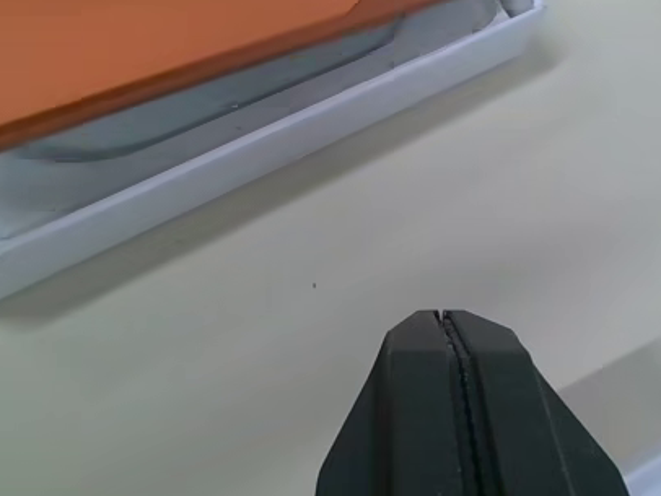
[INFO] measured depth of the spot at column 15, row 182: 18 cm
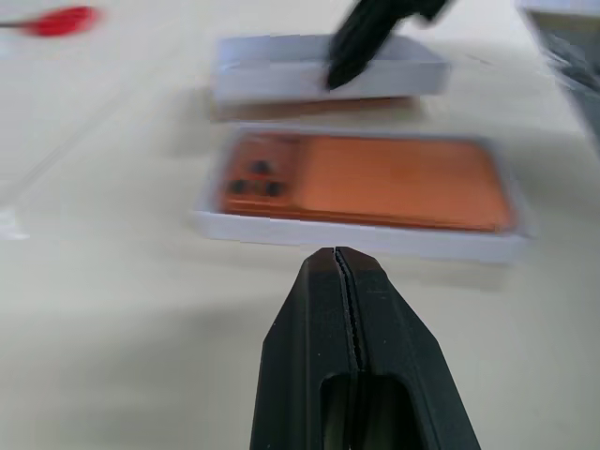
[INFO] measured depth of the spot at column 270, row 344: 7 cm
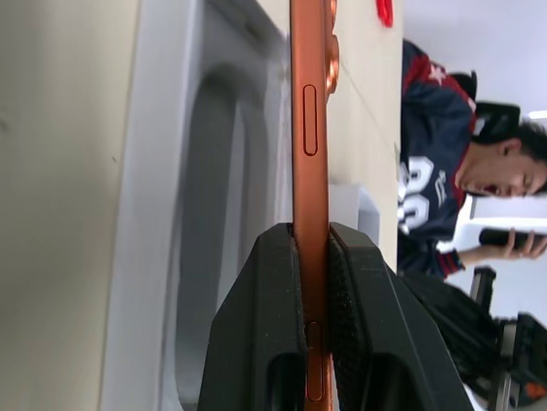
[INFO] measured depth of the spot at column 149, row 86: 12 cm
